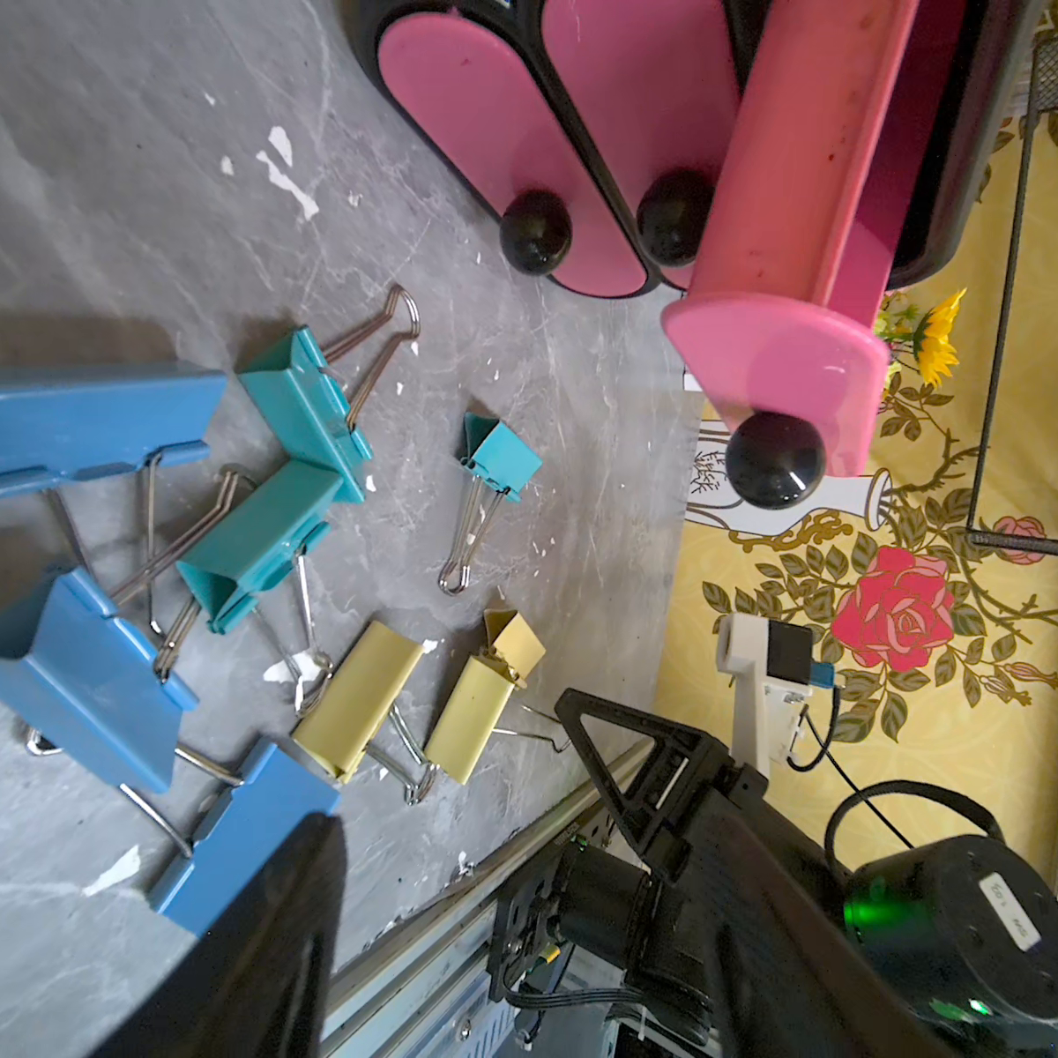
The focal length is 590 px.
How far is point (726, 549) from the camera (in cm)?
73.1
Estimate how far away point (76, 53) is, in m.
0.130
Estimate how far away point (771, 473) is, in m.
0.185
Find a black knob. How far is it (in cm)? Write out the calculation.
Location: (532, 222)
Edge pixels: (501, 232), (571, 232)
Size in the image = 571 - 501 = 70 px
Actual size ≈ 2.9 cm
Depth = focal length × actual size / size in the image = 590 × 2.9 / 70 = 24.4 cm
